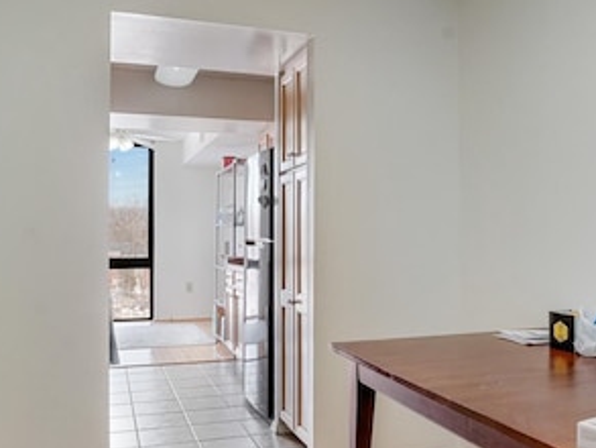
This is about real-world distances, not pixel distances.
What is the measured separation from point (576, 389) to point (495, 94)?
1629 mm

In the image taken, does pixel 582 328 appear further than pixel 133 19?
No

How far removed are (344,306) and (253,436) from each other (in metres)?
1.06

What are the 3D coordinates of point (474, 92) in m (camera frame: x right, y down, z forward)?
(0.84, -0.62, 2.85)

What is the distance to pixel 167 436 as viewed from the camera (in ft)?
11.0

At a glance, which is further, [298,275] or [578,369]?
[298,275]

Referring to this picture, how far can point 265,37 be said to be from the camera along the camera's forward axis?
2.84 m

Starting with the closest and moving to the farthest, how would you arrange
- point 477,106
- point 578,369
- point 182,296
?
point 578,369 < point 477,106 < point 182,296

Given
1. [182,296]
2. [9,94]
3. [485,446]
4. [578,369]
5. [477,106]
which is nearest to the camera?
[485,446]

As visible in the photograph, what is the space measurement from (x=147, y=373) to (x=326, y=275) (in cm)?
277

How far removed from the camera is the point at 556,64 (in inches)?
92.3

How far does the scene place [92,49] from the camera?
2485mm

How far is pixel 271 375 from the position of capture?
3.54 m

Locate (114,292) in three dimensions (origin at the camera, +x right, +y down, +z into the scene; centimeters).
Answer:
(-233, 88, 790)

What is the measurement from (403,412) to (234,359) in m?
2.90

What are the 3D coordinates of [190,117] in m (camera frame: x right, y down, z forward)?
(-0.80, -0.80, 4.64)

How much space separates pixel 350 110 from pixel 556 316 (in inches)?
53.4

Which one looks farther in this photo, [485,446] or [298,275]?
[298,275]

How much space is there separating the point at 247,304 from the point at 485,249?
78.7 inches

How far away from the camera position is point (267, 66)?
3.37 m

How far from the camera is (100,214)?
248 cm

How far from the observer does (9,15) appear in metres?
2.40

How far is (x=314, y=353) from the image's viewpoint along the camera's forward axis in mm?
2762
